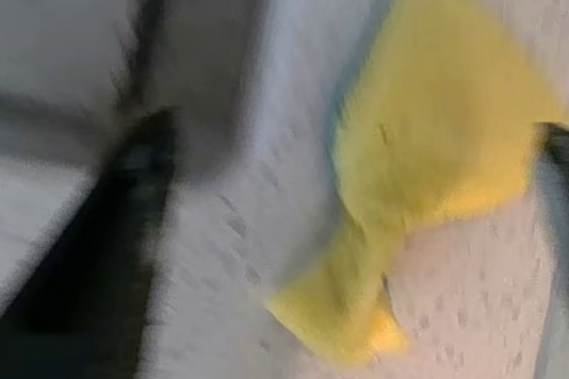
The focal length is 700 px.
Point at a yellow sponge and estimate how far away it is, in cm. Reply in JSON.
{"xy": [428, 136], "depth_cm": 17.8}
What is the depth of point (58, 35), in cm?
17.5
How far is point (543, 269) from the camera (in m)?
0.218
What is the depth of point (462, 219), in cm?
20.9
